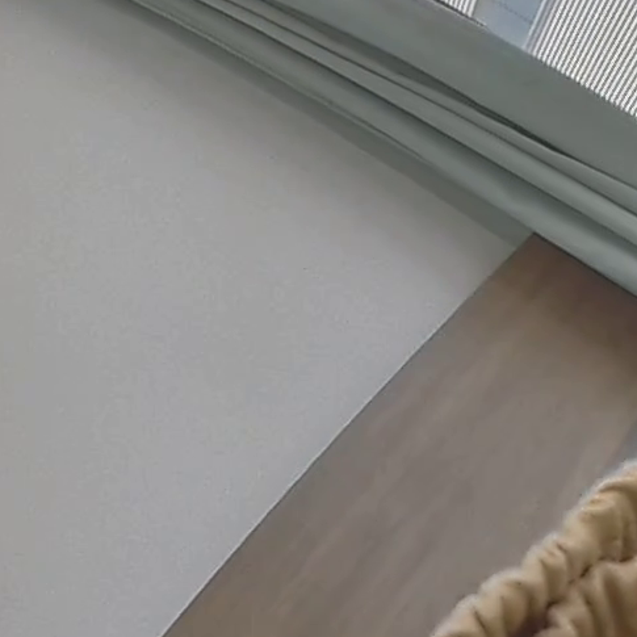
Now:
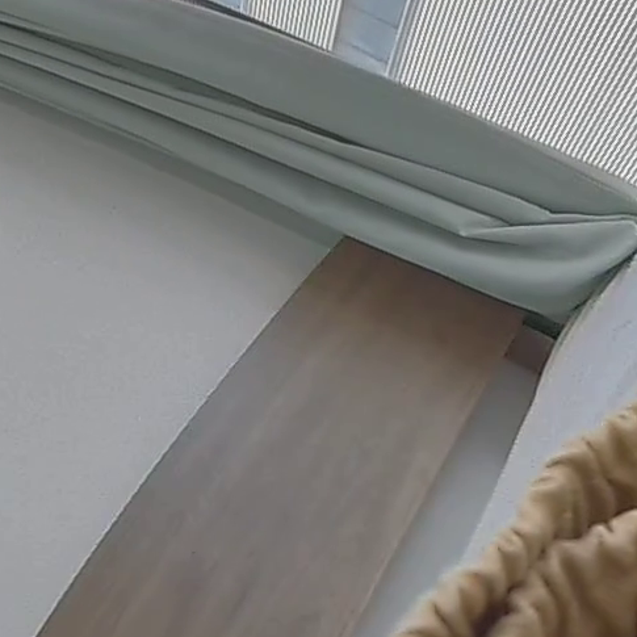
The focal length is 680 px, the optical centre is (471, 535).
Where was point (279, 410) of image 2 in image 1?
[464, 389]
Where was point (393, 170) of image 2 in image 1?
[594, 182]
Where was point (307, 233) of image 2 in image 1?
[497, 227]
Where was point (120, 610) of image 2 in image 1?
[305, 552]
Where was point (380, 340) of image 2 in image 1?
[558, 338]
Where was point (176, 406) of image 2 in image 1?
[367, 371]
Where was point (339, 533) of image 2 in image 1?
[511, 511]
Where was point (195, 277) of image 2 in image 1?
[388, 253]
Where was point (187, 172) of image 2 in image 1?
[384, 152]
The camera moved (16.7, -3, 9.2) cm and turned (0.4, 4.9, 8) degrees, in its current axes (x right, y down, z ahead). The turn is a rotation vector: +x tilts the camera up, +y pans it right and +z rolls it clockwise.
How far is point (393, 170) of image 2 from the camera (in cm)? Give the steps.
Match in image 1: (594, 182)
Lens distortion: too large to triangulate
Depth by eye ~ 106.2 cm
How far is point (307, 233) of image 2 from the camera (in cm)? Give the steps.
Match in image 1: (497, 227)
Lens distortion: too large to triangulate
Depth by eye ~ 125.4 cm
